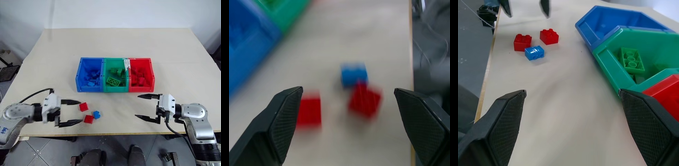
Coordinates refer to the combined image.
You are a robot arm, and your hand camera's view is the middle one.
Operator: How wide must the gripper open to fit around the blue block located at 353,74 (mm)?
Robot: roughly 33 millimetres
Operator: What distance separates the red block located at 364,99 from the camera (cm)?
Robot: It's about 15.1 centimetres away.
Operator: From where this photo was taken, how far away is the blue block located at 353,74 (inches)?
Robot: Roughly 6.9 inches.
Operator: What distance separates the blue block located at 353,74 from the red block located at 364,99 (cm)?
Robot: 4.0 centimetres
